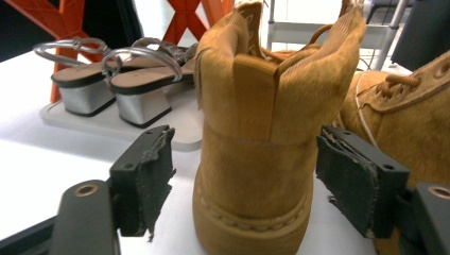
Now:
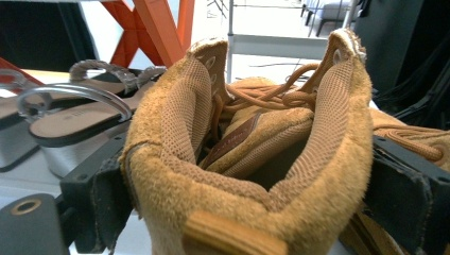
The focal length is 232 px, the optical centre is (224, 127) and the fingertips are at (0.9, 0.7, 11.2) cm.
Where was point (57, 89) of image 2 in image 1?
[131, 51]
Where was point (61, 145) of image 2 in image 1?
[131, 93]
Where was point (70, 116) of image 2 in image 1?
[137, 74]
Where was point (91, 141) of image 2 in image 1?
[152, 94]
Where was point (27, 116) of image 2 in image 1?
[106, 74]
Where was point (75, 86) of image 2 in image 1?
[143, 49]
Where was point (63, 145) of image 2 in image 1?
[132, 94]
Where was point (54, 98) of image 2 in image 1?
[123, 65]
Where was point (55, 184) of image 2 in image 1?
[125, 126]
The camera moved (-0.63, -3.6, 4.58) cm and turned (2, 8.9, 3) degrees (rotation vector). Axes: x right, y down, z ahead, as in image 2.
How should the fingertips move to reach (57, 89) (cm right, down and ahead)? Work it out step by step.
In image 1: (131, 51)
Lens distortion: small
Corrected for the turn = (131, 51) rotated by (-2, -8.9, -3) degrees = (83, 60)
Shift in y = 60 - 89 = -29 px
Pixels from centre = 60 - 127 = -67 px
Depth = (focal length · move down - pixels from centre · move ahead) / shift = (232 · (-3.6) - (-67) · 4.58) / (-29) = (-835.2 - (-306.86)) / (-29) = -528.34 / (-29) = 18.2 cm
Right of the camera = (x - centre x) · depth / focal length = (57 - 224) · 18.2 / 232 = -13.1 cm
Down from the camera = (y - centre y) · depth / focal length = (89 - 127) · 18.2 / 232 = -3.0 cm
Offset = (right, down, depth) - fingertips = (-13.1, -3.0, 18.2) - (0.9, 0.7, 11.2) = (-14.0, -3.7, 7.0) cm
Is that point where the fingertips would close? no
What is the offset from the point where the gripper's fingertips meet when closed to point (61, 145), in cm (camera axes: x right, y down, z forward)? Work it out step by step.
In image 1: (131, 93)
Lens distortion: small
Corrected for the turn = (131, 93) rotated by (-2, -8.9, -3) degrees = (85, 105)
Shift in y = 105 - 145 = -40 px
Pixels from centre = 105 - 127 = -22 px
Depth = (focal length · move down - pixels from centre · move ahead) / shift = (232 · (-3.6) - (-22) · 4.58) / (-40) = (-835.2 - (-100.76)) / (-40) = -734.44 / (-40) = 18.4 cm
Right of the camera ≈ -13.1 cm
Down from the camera ≈ 1.4 cm
Offset = (right, down, depth) - fingertips = (-13.1, 1.4, 18.4) - (0.9, 0.7, 11.2) = (-14.0, 0.7, 7.2) cm
Is that point where the fingertips would close? no
